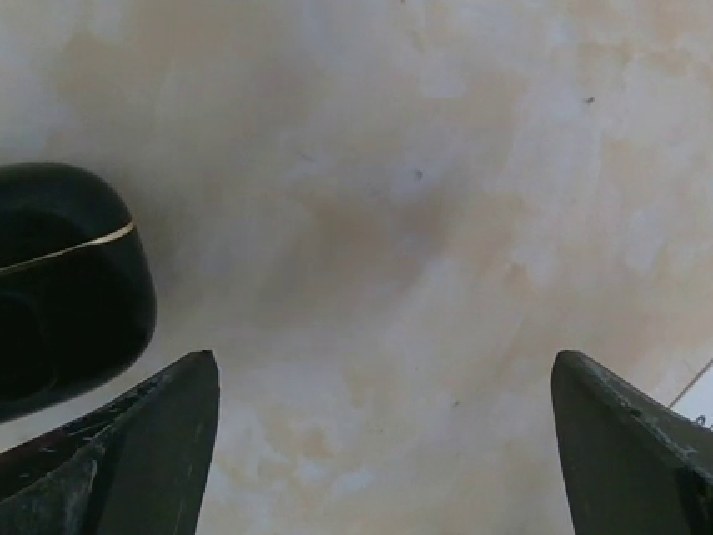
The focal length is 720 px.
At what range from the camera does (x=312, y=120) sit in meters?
0.163

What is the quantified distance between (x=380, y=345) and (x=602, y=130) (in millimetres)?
86

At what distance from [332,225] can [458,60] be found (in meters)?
0.050

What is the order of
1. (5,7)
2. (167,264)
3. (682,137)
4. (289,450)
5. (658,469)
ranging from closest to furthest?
(658,469), (5,7), (167,264), (289,450), (682,137)

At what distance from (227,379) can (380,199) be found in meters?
0.056

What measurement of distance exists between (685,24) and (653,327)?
92mm

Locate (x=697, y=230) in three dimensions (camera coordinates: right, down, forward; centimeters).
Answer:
(10.8, -1.2, 22.1)

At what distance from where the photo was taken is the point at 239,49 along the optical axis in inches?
6.01

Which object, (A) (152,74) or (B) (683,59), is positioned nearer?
(A) (152,74)

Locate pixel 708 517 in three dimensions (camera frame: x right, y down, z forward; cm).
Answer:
(3.7, 2.6, 7.3)

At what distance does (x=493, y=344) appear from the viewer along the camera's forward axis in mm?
200

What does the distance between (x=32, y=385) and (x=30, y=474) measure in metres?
0.053

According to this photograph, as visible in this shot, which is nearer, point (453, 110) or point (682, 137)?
point (453, 110)

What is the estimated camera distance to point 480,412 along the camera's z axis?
0.205 meters

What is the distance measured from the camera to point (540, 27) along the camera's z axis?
0.589 feet

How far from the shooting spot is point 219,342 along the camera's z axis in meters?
0.168

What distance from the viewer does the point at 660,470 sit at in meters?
0.086

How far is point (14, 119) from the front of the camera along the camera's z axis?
0.459 feet

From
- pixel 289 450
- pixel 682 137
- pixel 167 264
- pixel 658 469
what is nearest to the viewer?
pixel 658 469

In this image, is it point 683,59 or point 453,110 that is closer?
point 453,110

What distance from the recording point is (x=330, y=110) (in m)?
0.164

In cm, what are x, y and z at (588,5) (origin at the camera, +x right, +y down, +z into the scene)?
(6.1, -6.8, 18.3)

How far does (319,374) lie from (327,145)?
0.056m
